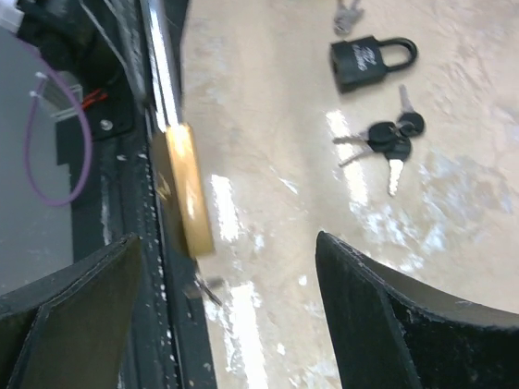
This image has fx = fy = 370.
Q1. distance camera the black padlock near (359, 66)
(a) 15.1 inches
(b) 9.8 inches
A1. (a)

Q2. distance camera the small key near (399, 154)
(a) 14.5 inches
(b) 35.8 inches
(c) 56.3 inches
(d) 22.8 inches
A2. (a)

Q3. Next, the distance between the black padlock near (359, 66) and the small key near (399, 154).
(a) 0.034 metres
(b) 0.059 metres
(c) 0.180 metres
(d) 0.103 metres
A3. (d)

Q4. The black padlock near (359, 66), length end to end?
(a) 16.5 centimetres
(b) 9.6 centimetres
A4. (b)

